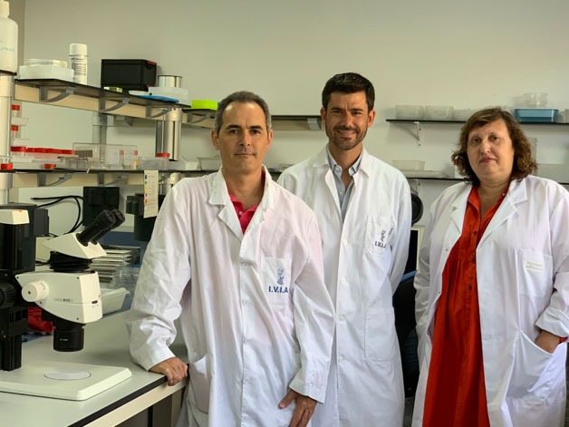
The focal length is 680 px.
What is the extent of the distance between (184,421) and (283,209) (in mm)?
651

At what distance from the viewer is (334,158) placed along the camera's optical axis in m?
2.35

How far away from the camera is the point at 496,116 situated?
85.5 inches

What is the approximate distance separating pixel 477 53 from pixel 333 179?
2.06 metres

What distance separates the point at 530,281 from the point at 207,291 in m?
0.96

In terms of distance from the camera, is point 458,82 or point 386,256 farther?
point 458,82

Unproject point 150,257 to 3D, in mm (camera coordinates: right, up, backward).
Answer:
(-355, -118, -1817)

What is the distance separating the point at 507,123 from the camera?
2.17m

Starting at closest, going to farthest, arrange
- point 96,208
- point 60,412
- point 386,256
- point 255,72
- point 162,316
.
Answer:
1. point 60,412
2. point 162,316
3. point 386,256
4. point 96,208
5. point 255,72

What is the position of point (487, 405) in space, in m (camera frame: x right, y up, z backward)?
(0.61, -0.58, -2.06)

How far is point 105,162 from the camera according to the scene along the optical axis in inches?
121

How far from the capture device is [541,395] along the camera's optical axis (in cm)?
209

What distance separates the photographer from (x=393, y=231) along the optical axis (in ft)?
7.49

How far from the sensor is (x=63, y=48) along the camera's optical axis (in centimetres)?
466

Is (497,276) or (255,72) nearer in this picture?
(497,276)

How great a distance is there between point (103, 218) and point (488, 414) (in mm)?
1277

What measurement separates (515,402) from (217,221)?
1068mm

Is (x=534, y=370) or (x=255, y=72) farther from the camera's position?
(x=255, y=72)

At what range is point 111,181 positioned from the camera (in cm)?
313

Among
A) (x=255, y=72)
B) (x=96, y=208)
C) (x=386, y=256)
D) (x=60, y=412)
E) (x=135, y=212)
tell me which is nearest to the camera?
(x=60, y=412)

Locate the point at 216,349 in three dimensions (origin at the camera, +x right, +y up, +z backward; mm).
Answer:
(-180, -363, -1824)

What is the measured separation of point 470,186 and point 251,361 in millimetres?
978

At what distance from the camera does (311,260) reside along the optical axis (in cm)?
193
